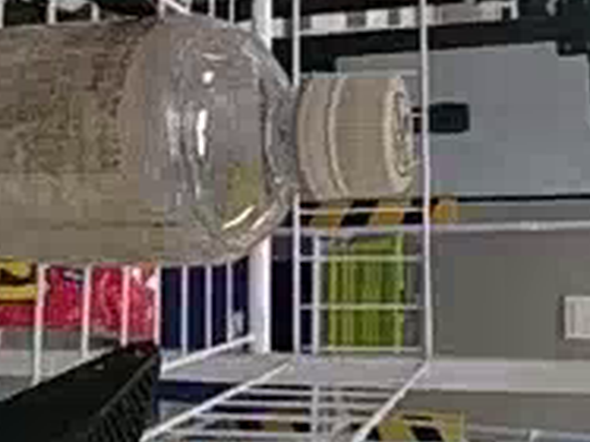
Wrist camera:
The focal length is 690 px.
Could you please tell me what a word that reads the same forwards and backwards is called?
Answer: It is called a palindrome.
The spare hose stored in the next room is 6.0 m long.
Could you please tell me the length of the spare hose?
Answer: The spare hose is 6.0 m long.
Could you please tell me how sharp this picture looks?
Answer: Somewhat blurry and low-resolution
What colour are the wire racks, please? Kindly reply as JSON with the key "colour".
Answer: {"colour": "white"}
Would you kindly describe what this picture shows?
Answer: A clear bottle with a ribbed cap lies sideways in front of white wire racks, with colourful items and striped tape in the background.
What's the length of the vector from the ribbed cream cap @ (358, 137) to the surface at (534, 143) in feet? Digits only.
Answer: 6
